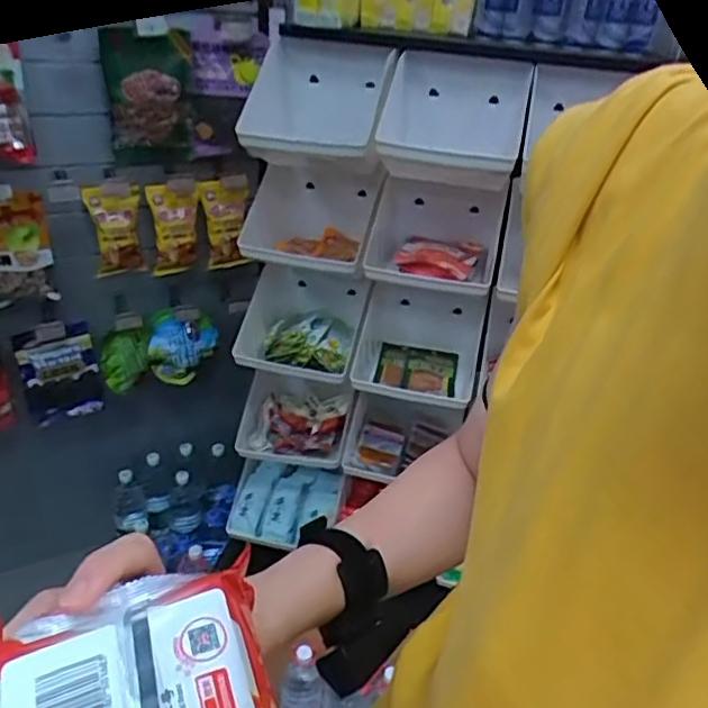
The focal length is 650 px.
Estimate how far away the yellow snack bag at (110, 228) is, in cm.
146.0
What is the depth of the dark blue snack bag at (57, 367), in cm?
150.2
